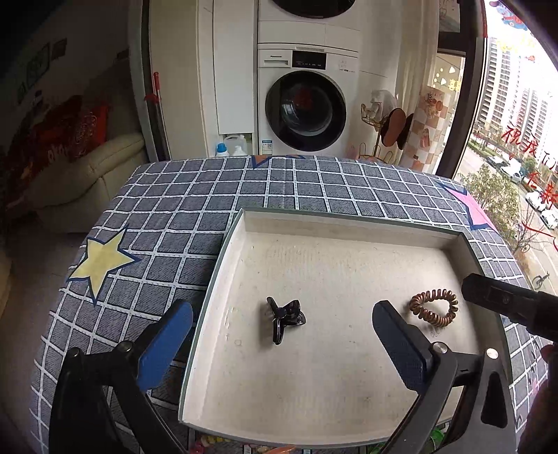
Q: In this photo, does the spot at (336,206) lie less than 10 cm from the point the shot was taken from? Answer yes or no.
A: No.
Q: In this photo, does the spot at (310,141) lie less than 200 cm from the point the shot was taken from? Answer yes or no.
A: Yes.
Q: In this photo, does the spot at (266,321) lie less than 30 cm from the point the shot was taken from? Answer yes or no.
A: Yes.
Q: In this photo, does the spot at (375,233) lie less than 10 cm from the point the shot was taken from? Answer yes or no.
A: No.
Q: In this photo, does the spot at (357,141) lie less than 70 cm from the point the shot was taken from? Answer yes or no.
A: No.
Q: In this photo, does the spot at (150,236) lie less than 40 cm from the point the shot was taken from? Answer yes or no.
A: Yes.
